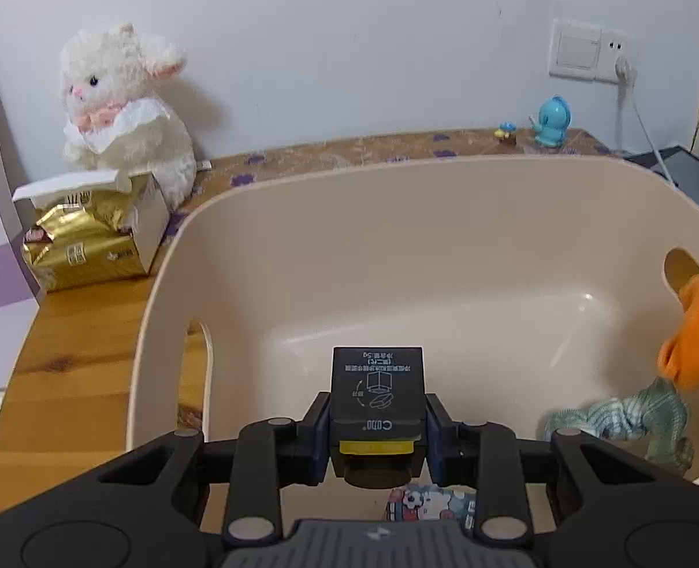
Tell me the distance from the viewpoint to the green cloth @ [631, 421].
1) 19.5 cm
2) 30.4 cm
1
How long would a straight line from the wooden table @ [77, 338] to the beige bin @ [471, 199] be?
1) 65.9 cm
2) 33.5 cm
2
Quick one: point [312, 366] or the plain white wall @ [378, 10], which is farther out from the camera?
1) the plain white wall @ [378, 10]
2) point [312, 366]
1
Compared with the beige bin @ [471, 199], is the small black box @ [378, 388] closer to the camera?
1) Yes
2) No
1
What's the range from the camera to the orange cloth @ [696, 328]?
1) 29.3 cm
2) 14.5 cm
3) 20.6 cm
2
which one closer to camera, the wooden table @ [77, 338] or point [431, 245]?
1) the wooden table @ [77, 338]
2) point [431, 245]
2
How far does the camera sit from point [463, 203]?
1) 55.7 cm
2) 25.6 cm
2
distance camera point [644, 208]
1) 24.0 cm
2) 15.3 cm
1
